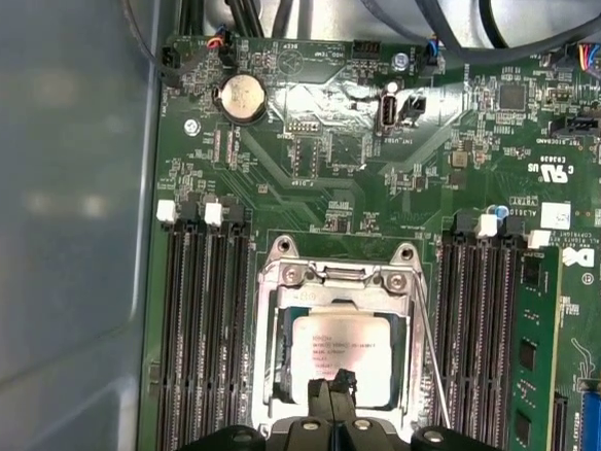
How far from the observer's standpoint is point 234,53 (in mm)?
185

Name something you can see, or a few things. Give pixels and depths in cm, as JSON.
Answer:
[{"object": "thin lever", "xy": [433, 356], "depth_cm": 18.2}, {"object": "green stick", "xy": [532, 345], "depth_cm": 16.3}, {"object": "cpu", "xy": [342, 351], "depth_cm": 17.8}, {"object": "board", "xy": [338, 170], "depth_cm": 18.9}]

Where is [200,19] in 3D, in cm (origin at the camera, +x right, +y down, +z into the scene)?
(-5.2, -10.6, 20.9)

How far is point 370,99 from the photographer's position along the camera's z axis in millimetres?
189

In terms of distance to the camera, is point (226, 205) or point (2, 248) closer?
point (2, 248)

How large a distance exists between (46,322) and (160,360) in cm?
7.3

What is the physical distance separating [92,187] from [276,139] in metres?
0.082

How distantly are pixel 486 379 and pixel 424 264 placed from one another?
0.058 meters

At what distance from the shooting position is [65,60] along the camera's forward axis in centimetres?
12.6

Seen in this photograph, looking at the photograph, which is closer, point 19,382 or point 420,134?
point 19,382

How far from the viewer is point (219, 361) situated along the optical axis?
18.8 cm

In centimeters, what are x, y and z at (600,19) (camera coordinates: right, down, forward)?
(12.7, -8.8, 17.0)

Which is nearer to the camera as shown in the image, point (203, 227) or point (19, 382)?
point (19, 382)

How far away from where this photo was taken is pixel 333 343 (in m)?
0.178

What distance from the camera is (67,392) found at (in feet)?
0.454

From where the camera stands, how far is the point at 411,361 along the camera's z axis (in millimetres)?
183

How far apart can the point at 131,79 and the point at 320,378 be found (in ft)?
0.472

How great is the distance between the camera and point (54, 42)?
0.120 meters
